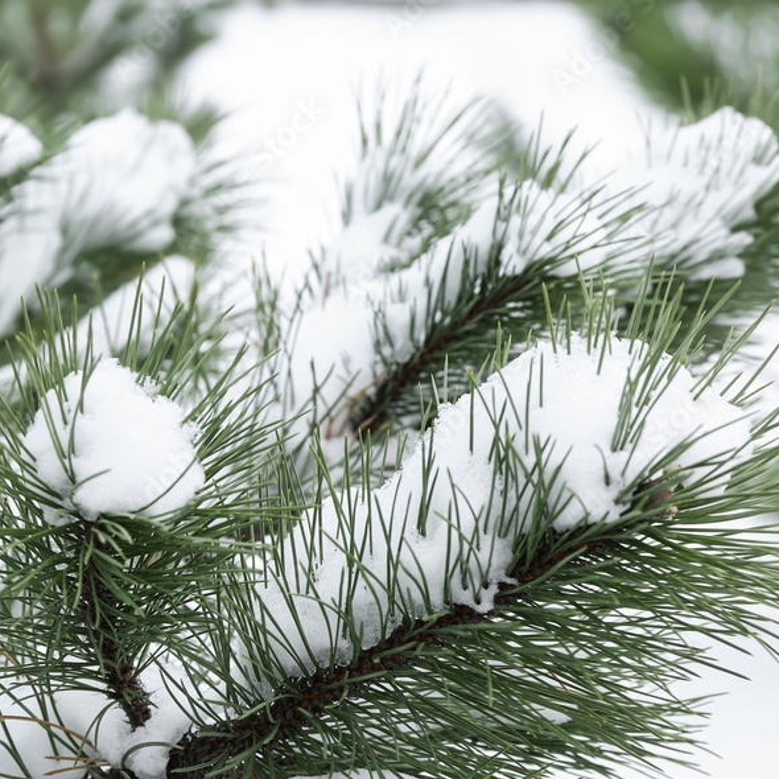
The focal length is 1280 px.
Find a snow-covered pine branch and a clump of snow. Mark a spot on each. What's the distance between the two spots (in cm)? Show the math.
Snow-covered pine branch: at (528, 252), depth: about 71.4 cm
Clump of snow: at (486, 495), depth: about 53.0 cm
Difference in the image plane: about 13.6 cm
Depth difference = 71.4 - 53.0 = 18.4 cm
Distance = sqrt(difference in the image plane^2 + depth difference^2) = sqrt(13.6^2 + 18.4^2) = 22.9 cm
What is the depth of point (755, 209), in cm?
80.9
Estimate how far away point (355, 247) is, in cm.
82.3
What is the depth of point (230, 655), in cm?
57.0
